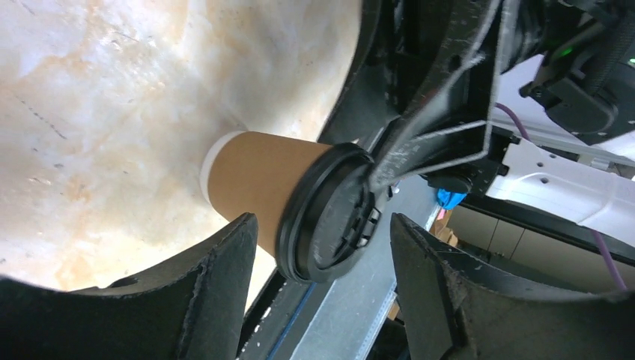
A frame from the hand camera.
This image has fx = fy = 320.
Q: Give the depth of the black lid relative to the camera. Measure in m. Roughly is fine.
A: It's 0.17 metres away.
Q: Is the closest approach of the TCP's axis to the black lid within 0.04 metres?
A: yes
